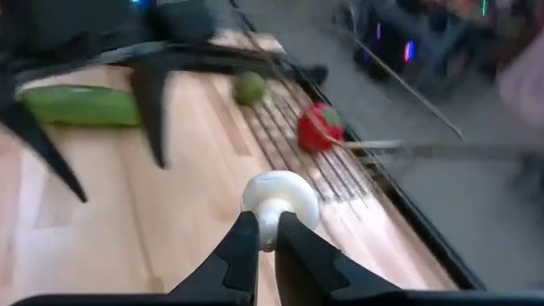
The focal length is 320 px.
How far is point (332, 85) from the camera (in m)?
2.77
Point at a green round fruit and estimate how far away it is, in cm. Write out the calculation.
Pixel: (250, 85)
Edges: (234, 89), (266, 89)
Size in pixels = 266 - 234 = 32 px
Real size: about 4.9 cm
Distance from the camera = focal length * real size / size in pixels = 320 * 4.9 / 32 = 49.0 cm
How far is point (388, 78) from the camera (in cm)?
312.4
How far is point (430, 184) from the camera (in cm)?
214.9
